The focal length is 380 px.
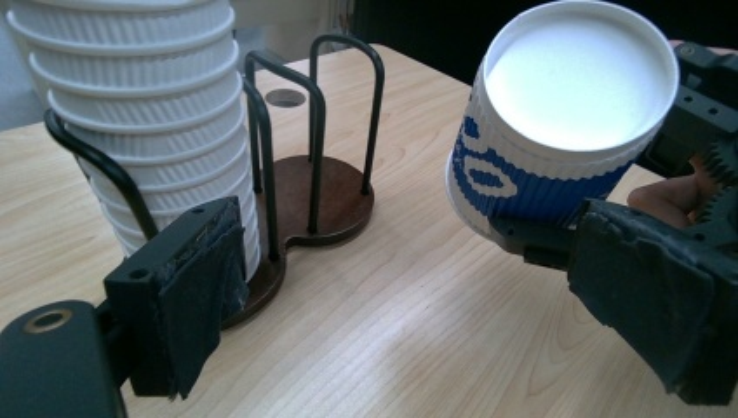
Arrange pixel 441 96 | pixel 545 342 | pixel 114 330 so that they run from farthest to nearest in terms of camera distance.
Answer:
1. pixel 441 96
2. pixel 545 342
3. pixel 114 330

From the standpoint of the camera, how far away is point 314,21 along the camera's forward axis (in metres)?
1.820

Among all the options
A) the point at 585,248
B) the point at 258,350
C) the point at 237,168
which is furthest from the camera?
the point at 258,350

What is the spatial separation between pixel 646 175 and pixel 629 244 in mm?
452

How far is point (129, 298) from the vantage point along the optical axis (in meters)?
0.062

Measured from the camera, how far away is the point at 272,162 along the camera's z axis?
21.5cm

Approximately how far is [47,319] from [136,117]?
10.8 cm

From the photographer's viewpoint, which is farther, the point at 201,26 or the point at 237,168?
the point at 237,168

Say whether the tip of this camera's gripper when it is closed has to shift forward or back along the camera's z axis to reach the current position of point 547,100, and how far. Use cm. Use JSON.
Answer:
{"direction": "forward", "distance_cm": 1.8}

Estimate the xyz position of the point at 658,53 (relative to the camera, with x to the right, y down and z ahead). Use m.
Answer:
(0.096, -0.051, 0.123)

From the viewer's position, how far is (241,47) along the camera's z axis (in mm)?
2184

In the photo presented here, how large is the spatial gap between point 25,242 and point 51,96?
17.2 centimetres

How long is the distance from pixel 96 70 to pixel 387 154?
29.2 centimetres

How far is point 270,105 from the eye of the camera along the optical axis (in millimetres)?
448

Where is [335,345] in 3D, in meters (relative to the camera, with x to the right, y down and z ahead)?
(-0.020, 0.086, 0.236)

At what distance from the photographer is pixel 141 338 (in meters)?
0.065

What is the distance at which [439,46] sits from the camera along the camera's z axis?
1.339 metres

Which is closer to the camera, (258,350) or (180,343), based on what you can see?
(180,343)

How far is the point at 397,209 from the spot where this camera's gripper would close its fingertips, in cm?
22.4

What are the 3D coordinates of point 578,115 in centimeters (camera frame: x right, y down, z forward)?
(7.2, -3.1, 12.8)

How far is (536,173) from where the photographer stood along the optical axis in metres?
0.137

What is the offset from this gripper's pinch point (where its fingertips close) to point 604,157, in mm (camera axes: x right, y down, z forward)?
(68, -23, 12)

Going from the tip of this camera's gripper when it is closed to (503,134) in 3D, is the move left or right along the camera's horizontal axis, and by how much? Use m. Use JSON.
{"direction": "right", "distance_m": 0.038}

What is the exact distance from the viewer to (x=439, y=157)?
1.333 ft

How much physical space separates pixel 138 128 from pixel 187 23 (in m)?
0.045

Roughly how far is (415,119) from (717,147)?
0.335 metres
